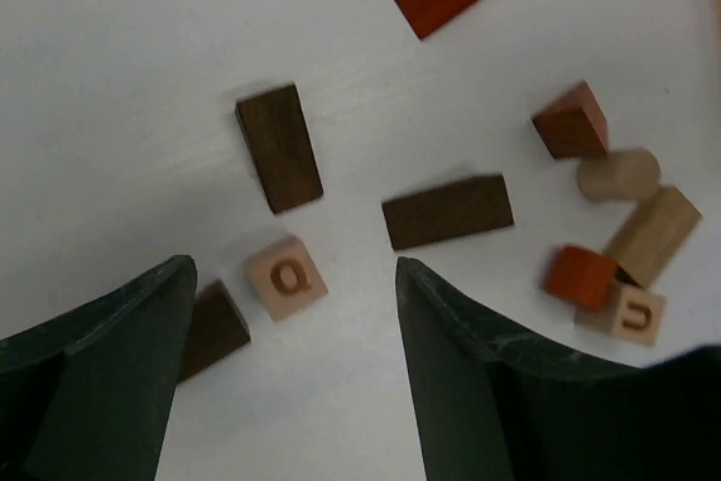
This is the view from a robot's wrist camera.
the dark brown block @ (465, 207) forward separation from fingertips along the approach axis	8.5 centimeters
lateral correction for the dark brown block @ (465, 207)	right
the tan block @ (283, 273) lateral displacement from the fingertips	left 0.8 centimeters
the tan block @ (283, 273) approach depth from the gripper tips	4.3 centimeters
